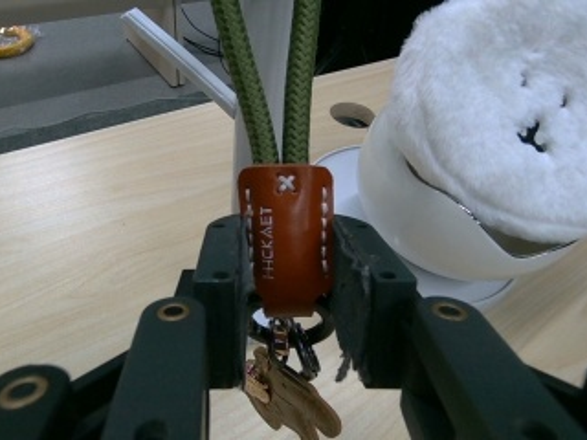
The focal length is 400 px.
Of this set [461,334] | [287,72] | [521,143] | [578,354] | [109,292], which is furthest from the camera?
[578,354]

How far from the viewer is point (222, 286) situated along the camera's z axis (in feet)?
0.24

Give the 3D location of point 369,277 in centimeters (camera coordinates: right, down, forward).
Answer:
(1.4, 1.1, 7.7)

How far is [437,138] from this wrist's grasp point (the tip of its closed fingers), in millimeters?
118

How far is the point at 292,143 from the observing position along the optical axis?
0.09 m

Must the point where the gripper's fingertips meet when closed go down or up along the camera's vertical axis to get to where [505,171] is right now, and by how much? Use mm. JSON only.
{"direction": "up", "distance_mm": 30}

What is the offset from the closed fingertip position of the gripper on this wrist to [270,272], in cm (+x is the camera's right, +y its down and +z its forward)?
(-0.4, 0.6, -2.3)

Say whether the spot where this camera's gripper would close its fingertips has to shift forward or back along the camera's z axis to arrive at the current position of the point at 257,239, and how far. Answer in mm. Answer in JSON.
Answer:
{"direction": "back", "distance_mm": 22}

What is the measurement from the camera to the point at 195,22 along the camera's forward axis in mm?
1829

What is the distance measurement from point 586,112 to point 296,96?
0.650ft

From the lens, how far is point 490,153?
0.20m

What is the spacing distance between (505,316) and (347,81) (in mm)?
314

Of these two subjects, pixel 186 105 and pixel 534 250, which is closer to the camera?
pixel 534 250

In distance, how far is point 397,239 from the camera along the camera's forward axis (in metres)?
0.24

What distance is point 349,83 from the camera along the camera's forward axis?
18.78 inches

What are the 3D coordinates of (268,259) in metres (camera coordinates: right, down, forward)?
(-0.006, 0.009, 0.090)

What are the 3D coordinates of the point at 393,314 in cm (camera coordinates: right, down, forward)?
(1.8, 1.8, 7.6)

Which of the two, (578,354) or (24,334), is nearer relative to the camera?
(24,334)

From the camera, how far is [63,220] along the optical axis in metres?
0.27

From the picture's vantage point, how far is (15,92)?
1.43 metres

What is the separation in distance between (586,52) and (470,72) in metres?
0.07

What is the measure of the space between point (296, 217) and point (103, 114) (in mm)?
1559

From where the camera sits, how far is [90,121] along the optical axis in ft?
4.52

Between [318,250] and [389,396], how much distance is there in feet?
0.54

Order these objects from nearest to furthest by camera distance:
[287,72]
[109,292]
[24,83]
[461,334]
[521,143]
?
[461,334]
[287,72]
[521,143]
[109,292]
[24,83]

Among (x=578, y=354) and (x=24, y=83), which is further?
(x=24, y=83)

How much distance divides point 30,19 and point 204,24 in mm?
833
